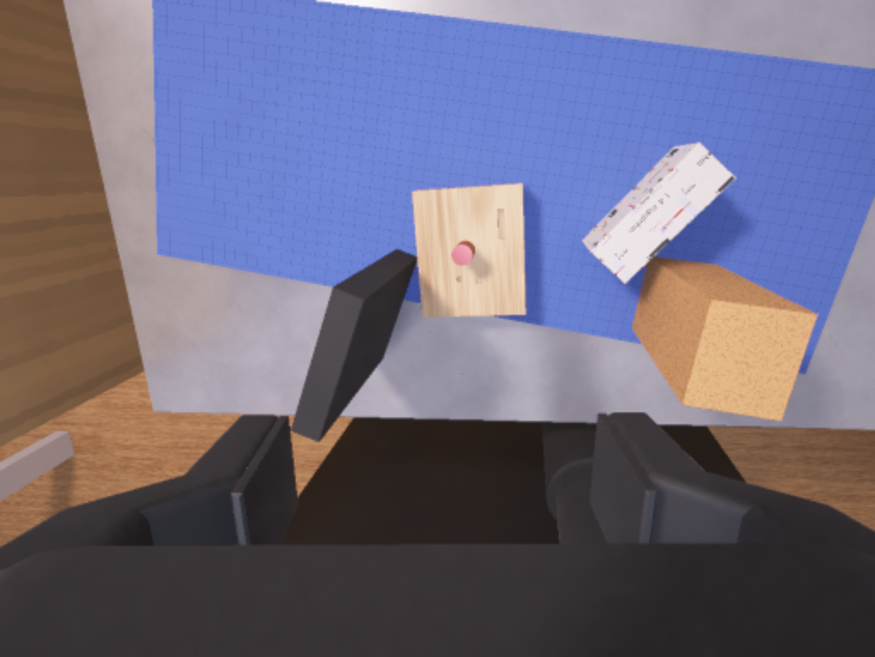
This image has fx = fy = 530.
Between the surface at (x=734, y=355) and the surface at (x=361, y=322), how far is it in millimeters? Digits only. 232
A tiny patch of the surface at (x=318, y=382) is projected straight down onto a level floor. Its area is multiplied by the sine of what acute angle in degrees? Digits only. 90
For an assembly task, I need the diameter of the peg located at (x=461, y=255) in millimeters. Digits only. 17
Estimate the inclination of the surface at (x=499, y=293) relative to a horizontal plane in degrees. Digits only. 0
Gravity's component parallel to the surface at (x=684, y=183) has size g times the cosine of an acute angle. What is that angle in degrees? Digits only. 90
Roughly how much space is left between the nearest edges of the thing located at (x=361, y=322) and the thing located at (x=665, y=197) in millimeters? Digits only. 151
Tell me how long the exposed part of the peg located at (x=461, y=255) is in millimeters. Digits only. 29
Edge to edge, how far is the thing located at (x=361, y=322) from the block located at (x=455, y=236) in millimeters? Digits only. 5
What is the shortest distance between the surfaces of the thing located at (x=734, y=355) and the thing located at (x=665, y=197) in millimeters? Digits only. 15
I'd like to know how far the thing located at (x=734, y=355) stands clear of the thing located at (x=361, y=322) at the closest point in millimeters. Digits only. 207
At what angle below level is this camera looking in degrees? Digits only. 71
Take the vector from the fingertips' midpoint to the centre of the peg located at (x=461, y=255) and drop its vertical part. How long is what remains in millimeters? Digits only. 37
